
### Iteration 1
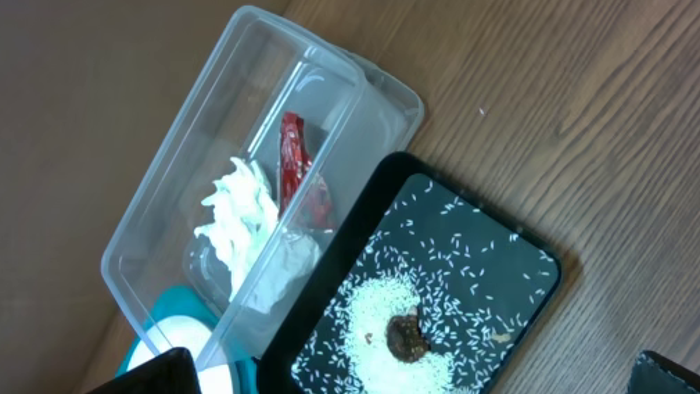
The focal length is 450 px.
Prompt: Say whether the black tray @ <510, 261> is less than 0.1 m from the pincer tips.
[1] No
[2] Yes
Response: 1


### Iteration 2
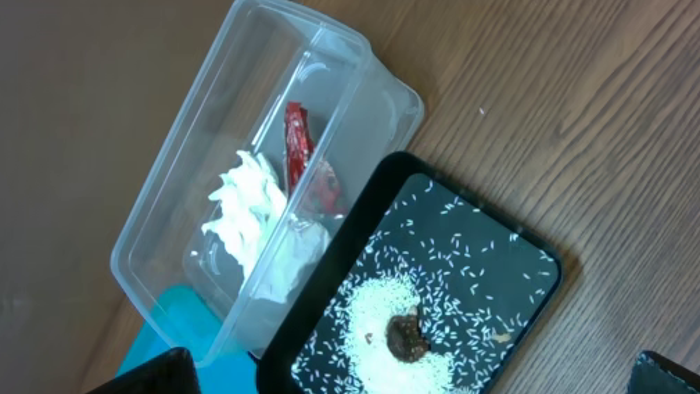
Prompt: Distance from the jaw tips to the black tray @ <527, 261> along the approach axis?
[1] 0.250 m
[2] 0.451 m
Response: 1

